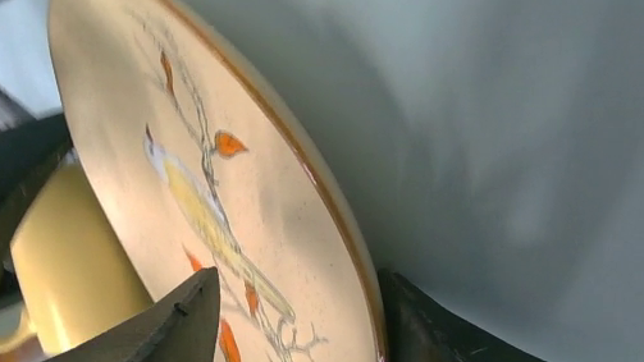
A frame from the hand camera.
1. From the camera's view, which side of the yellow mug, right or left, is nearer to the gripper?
right
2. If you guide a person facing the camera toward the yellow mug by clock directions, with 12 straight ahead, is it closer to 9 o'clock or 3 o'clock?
3 o'clock
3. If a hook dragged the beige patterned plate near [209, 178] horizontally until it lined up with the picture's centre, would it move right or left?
right
